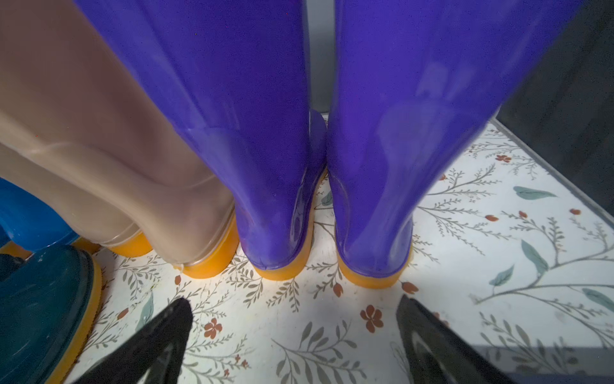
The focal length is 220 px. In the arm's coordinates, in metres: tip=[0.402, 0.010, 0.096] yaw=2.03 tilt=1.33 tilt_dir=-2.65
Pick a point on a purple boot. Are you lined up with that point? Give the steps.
Purple boot: at (433, 60)
Going straight down, the gripper lands at: (313, 365)
Gap right in the image ≈ 0.049 m
Gap up in the image ≈ 0.029 m
Image right, in the arm's axes = (cos(yaw), sin(yaw)) = (cos(2.03), sin(2.03)) = (-0.443, 0.896)
Image up, in the arm's axes = (-sin(yaw), cos(yaw)) = (-0.896, -0.443)
Move = gap right * image right + gap up * image up = 0.049 * (-0.443, 0.896) + 0.029 * (-0.896, -0.443) = (-0.048, 0.031) m
New position = tip + move = (0.402, 0.010) + (-0.048, 0.031) = (0.354, 0.041) m
Length of the move = sqrt((-0.048)^2 + 0.031^2) = 0.057 m
Lined up (within 0.02 m)? 0.057 >= 0.02, so no
